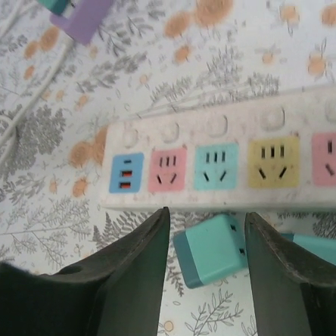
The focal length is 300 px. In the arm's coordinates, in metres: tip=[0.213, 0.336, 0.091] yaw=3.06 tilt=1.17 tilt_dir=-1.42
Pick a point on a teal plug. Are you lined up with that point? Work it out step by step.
Teal plug: pixel (210, 257)
Going straight down, the gripper lands at: (262, 230)
Offset right in the image ≈ -0.028 m
Offset up in the image ≈ -0.019 m
Image right, in the arm's axes = (cos(yaw), sin(yaw)) = (cos(3.06), sin(3.06)) = (-0.997, 0.082)
Image up, in the arm's axes = (-sin(yaw), cos(yaw)) = (-0.082, -0.997)
Move = offset right × image right + offset up × image up = -0.028 × (-0.997, 0.082) + (-0.019) × (-0.082, -0.997) = (0.029, 0.017) m
Goal = tip + move = (0.213, 0.336) + (0.029, 0.017) = (0.242, 0.353) m
Length of the move = √(0.029² + 0.017²) = 0.034 m
Lined up (within 0.02 m)? 0.034 ≥ 0.02, so no
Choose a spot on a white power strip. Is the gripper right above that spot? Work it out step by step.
White power strip: pixel (269, 121)
Going straight down, the gripper lands at: (262, 230)
Offset right in the image ≈ 0.019 m
Offset up in the image ≈ 0.070 m
Image right, in the arm's axes = (cos(yaw), sin(yaw)) = (cos(3.06), sin(3.06)) = (-0.997, 0.082)
Image up, in the arm's axes = (-sin(yaw), cos(yaw)) = (-0.082, -0.997)
Move = offset right × image right + offset up × image up = 0.019 × (-0.997, 0.082) + 0.070 × (-0.082, -0.997) = (-0.025, -0.068) m
Goal = tip + move = (0.213, 0.336) + (-0.025, -0.068) = (0.188, 0.268) m
Length of the move = √((-0.025)² + (-0.068)²) = 0.072 m
Lined up (within 0.02 m)? 0.072 ≥ 0.02, so no
